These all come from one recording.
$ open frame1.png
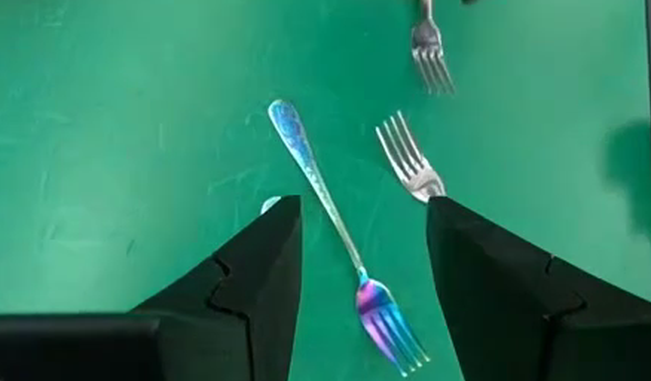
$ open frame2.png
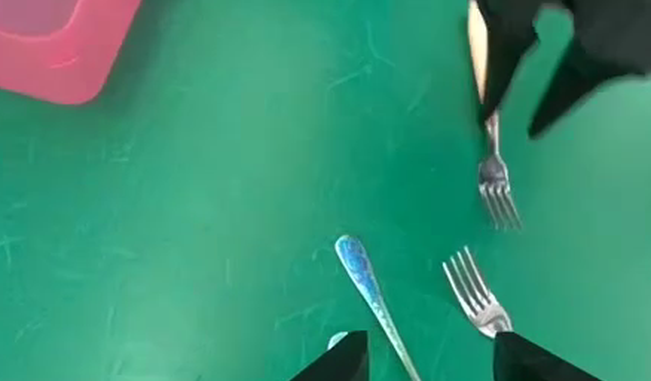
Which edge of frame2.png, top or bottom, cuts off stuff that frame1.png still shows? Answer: bottom
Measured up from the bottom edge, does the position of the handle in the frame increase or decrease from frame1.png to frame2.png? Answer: decrease
